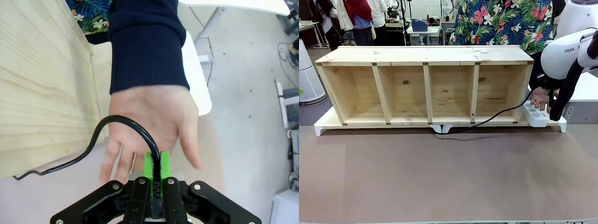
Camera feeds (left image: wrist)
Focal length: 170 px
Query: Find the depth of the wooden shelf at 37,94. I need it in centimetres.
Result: Approximately 10.8 centimetres.
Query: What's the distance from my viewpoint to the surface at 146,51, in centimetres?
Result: Approximately 18.0 centimetres.
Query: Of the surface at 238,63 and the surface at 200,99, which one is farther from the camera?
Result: The surface at 238,63.
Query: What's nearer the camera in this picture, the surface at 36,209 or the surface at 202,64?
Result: The surface at 36,209.
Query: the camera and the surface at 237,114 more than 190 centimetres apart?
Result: No.
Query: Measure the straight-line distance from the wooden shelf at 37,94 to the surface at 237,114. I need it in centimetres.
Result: Approximately 149.6 centimetres.
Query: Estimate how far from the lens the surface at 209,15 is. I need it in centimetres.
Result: Approximately 141.5 centimetres.
